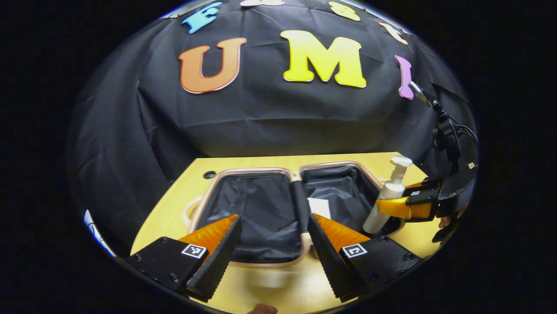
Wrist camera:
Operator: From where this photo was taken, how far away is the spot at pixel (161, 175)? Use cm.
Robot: 48.8 cm
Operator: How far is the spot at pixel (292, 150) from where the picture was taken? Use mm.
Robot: 569 mm
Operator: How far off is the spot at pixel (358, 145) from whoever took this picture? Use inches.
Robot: 21.9 in
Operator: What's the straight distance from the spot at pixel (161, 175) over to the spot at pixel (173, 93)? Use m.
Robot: 0.431 m
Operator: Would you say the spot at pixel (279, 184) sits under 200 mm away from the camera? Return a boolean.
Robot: false
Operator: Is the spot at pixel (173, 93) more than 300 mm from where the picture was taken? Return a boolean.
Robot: true
